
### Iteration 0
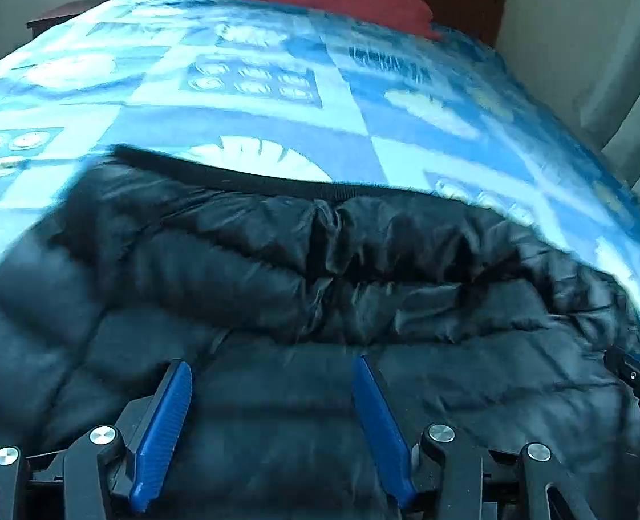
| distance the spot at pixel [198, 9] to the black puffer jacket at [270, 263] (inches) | 31.5 |
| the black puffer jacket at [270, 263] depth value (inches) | 6.2 |

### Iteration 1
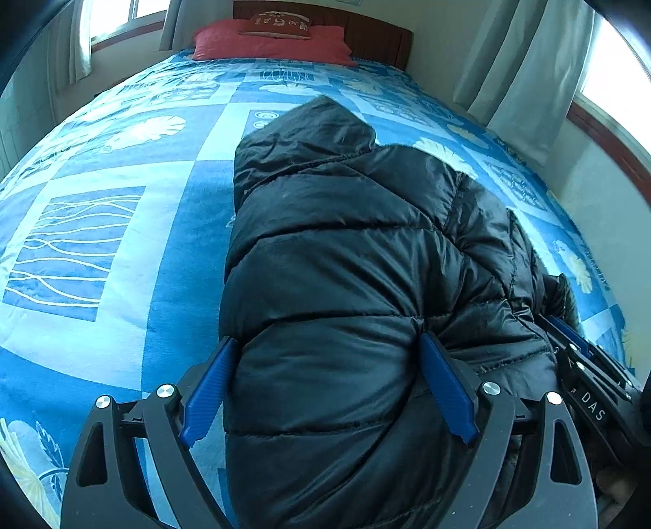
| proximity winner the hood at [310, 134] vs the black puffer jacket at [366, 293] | black puffer jacket |
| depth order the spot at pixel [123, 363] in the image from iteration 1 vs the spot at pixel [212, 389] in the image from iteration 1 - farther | spot at pixel [123, 363] in the image from iteration 1 |
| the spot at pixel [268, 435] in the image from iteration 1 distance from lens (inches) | 3.1 |
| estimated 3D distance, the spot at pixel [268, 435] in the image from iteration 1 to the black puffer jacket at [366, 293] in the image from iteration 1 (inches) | 2.7 |
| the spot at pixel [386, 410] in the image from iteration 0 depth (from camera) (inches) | 3.5 |
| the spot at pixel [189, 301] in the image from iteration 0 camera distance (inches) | 5.8 |
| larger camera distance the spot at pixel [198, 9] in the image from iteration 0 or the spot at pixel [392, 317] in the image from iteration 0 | spot at pixel [198, 9] in the image from iteration 0 |
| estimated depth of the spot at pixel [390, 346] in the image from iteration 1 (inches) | 3.9 |
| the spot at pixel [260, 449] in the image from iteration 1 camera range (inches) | 2.9 |
